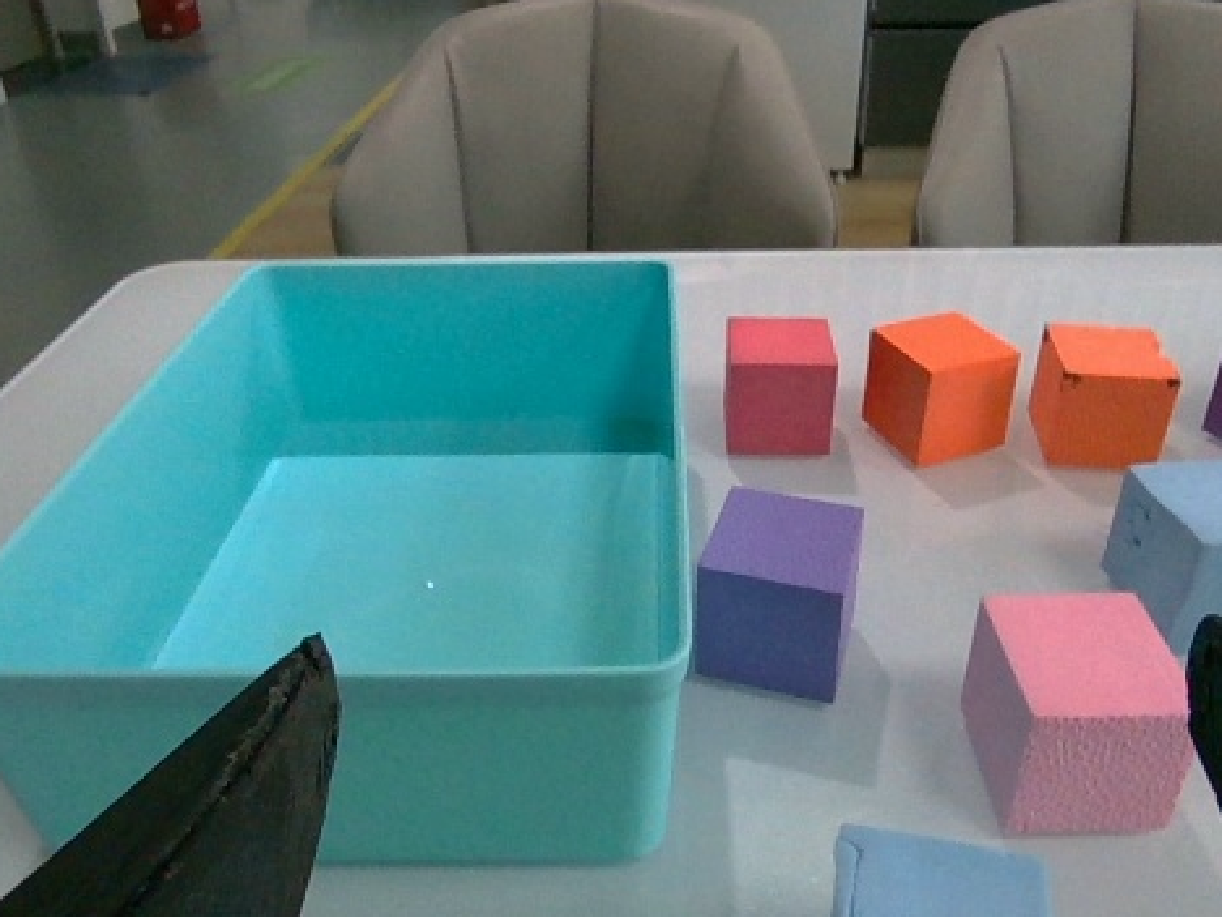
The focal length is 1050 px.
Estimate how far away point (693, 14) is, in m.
1.028
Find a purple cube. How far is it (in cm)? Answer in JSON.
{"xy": [782, 552], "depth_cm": 41.2}
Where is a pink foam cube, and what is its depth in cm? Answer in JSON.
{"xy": [1071, 701], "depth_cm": 34.4}
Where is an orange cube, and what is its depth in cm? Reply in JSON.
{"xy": [938, 374], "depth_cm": 54.6}
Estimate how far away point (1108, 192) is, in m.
1.050
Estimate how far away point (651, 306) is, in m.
0.577
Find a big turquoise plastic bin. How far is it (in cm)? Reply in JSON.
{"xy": [416, 461], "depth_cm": 58.6}
